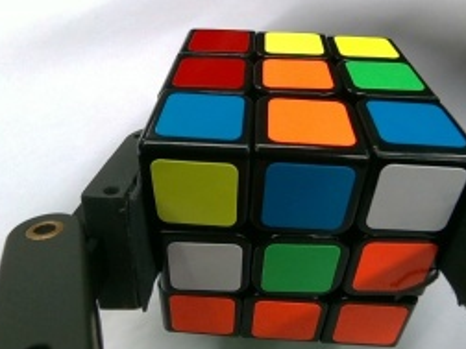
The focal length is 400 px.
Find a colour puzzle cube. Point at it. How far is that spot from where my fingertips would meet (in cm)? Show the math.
Where the fingertips would meet: at (283, 155), depth ≈ 11.2 cm
Colour puzzle cube: at (309, 156), depth ≈ 5.9 cm
Forward = object depth - fingertip depth = 5.9 - 11.2 = -5.3 cm
Right of the fingertips ≈ -0.1 cm
Down from the fingertips ≈ -0.1 cm
Distance = √(forward² + right² + down²) = √((-5.3)² + (-0.1)² + (-0.1)²) = 5.3 cm
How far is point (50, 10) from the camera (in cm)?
21.2
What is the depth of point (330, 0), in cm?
22.3
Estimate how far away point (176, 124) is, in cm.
6.3
